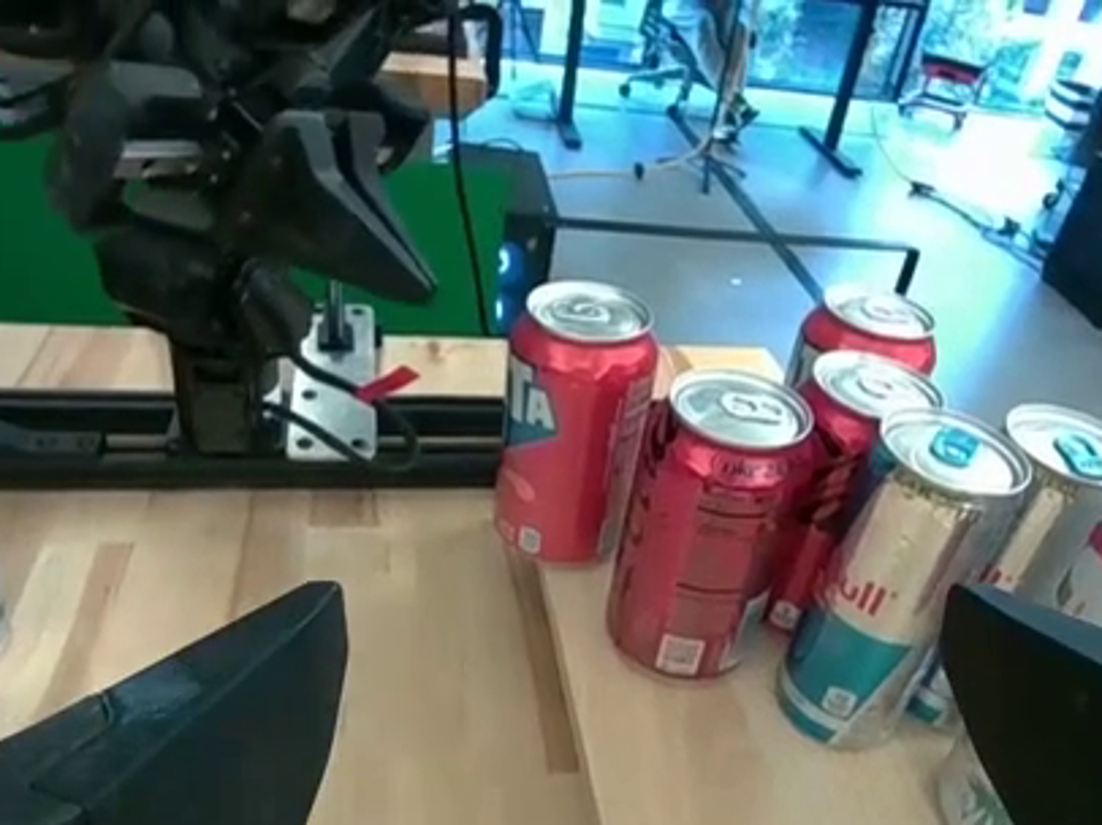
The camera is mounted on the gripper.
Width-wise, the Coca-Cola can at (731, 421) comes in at 6 cm.
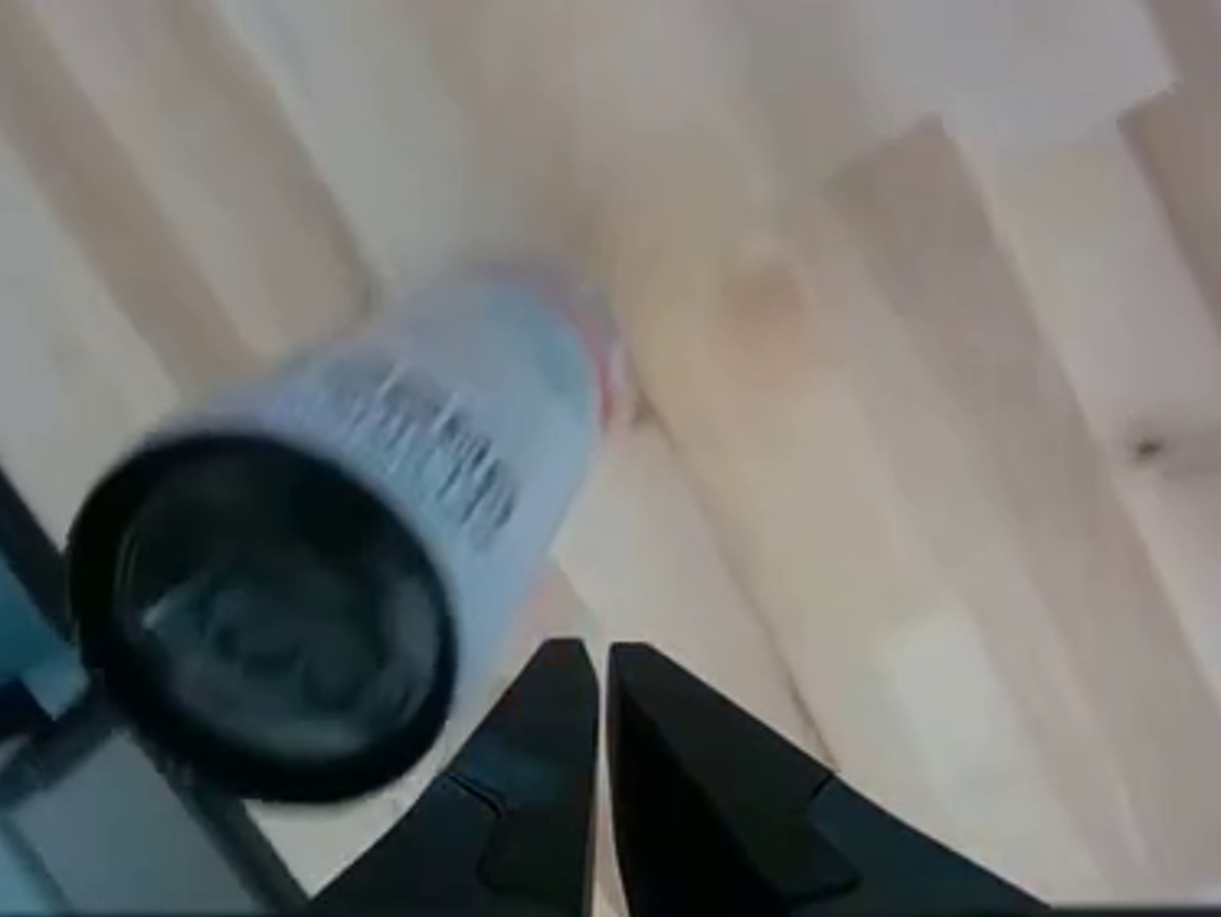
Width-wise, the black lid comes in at 5 cm.
